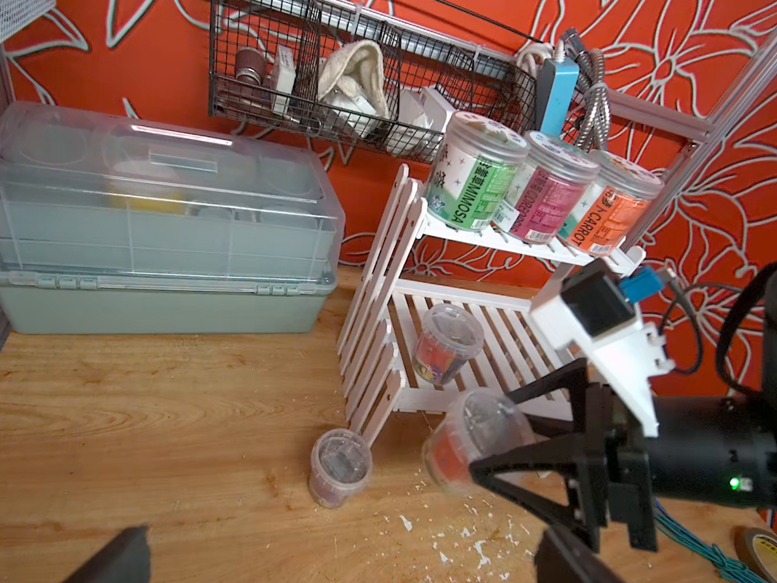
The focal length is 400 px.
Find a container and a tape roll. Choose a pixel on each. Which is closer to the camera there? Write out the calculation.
Container: pixel (481, 156), depth ≈ 37.6 cm
Tape roll: pixel (759, 546), depth ≈ 58.0 cm
Depths: 37.6 < 58.0
Answer: container
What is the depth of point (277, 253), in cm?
52.5
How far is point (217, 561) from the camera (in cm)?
40.2
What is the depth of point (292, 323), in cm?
61.9
